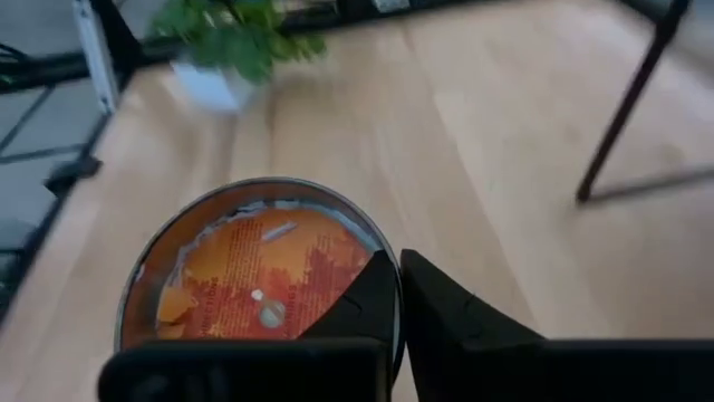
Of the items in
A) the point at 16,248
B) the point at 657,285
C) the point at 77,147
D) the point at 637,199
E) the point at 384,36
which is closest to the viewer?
the point at 657,285

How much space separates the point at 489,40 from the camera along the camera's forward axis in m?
0.49

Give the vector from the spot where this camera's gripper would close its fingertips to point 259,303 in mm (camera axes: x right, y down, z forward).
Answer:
(-43, 14, 9)

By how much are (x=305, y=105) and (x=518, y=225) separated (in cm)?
28.6

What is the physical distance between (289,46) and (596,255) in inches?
15.56

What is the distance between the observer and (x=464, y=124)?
15.12 inches

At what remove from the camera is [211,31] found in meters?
0.37

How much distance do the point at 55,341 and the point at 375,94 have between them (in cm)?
39.2

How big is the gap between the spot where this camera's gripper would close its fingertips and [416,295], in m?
0.03

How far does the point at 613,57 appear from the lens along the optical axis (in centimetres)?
42.4

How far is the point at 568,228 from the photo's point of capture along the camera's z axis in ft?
0.94

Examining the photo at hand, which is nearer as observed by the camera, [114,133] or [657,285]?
[657,285]

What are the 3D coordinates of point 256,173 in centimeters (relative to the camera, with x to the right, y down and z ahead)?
(-10.9, -3.1, 38.0)

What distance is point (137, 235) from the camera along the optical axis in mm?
347

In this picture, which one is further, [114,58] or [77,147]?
[114,58]

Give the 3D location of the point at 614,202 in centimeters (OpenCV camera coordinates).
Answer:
(21.1, 0.0, 29.6)

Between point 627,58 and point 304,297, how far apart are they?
491 mm

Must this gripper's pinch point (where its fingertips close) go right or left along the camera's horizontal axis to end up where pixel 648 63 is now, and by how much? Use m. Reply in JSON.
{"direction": "right", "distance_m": 0.157}

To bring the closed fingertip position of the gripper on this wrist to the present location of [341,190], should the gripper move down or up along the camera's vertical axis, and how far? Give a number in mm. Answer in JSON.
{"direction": "up", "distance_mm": 30}

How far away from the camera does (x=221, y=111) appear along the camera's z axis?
467 mm

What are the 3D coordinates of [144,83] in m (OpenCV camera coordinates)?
(-0.333, -0.185, 0.553)

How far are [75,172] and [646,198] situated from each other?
1.904ft

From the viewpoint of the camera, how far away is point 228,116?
1.499ft

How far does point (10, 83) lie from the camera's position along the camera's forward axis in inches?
22.95

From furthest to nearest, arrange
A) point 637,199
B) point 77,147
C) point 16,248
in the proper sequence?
point 77,147, point 16,248, point 637,199

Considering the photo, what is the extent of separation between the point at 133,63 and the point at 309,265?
610mm

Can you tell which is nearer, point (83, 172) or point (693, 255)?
point (693, 255)
